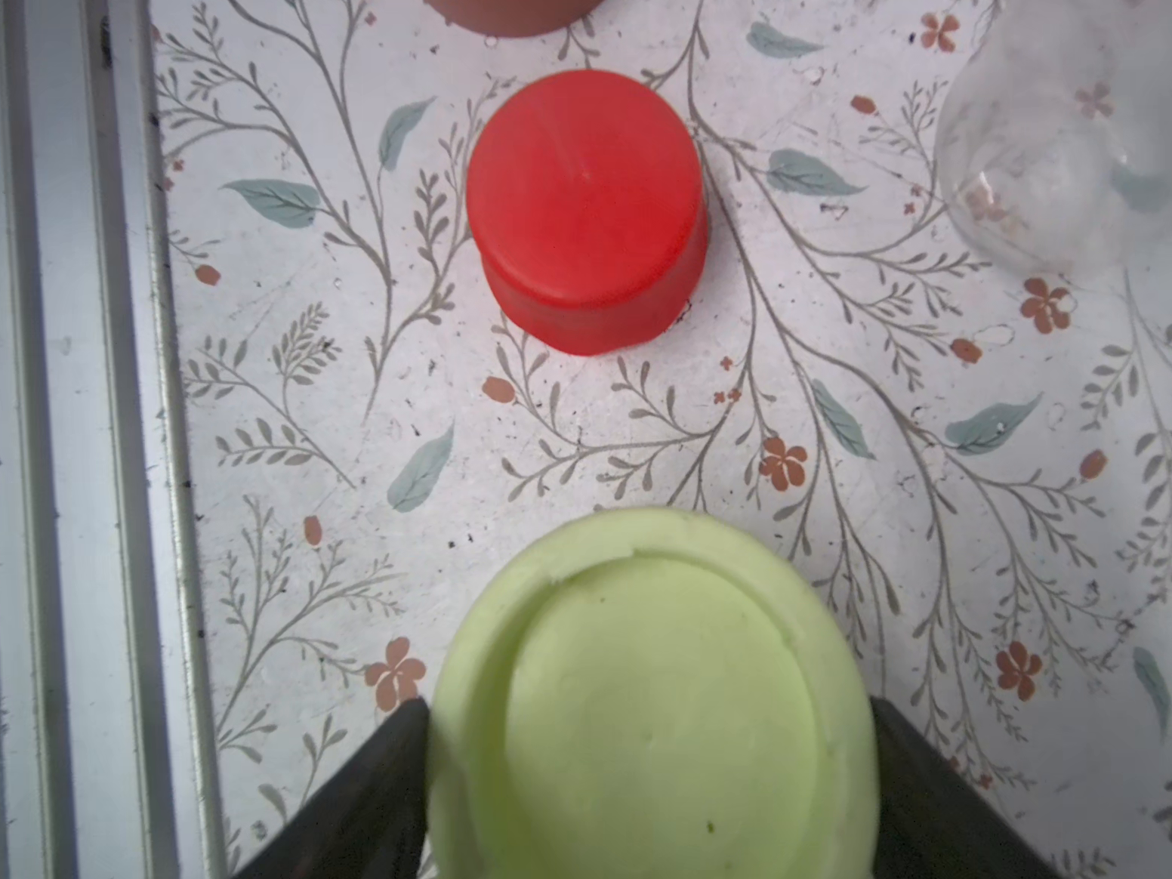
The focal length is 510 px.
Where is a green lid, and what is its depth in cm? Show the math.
Pixel: (654, 722)
Opposite edges: (433, 707), (869, 707)
Size in pixels = 869 - 433 = 436 px
Actual size: about 7.1 cm
Depth = focal length * actual size / size in pixels = 510 * 7.1 / 436 = 8.3 cm
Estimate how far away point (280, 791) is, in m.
0.152
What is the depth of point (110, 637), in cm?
15.7
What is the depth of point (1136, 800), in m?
0.146
